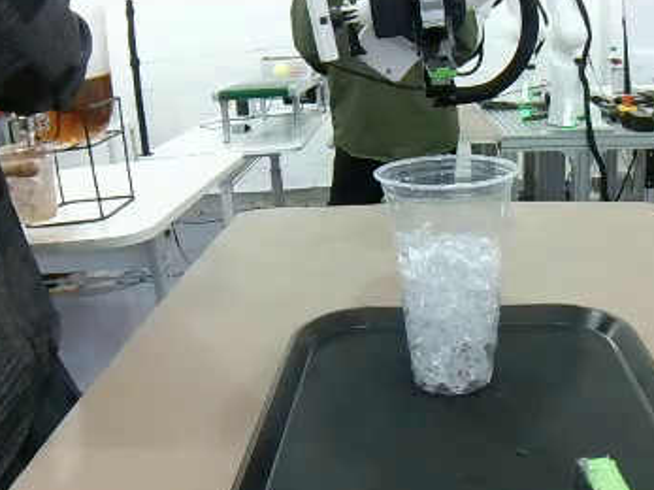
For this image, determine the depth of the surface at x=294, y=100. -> about 254.4 centimetres
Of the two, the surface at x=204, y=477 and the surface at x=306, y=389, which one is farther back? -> the surface at x=306, y=389
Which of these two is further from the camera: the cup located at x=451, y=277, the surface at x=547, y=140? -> the surface at x=547, y=140
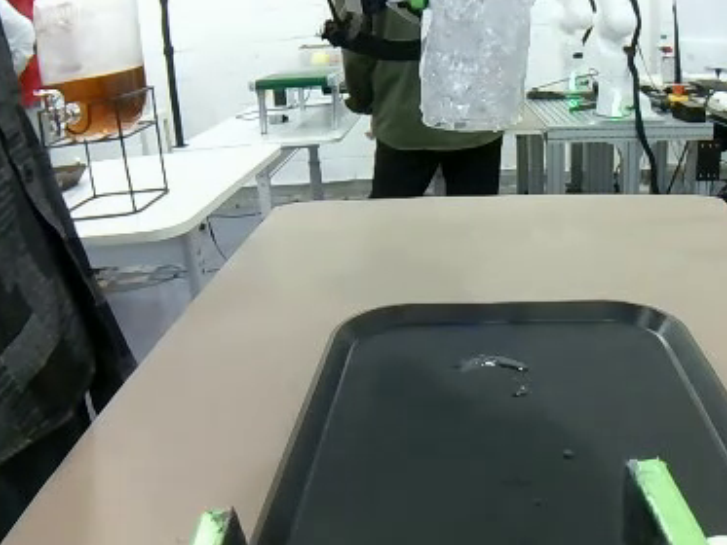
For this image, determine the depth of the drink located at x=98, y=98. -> about 93.0 centimetres
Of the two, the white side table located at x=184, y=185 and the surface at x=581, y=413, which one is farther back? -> the white side table located at x=184, y=185
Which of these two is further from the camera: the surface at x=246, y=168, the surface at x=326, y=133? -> the surface at x=326, y=133
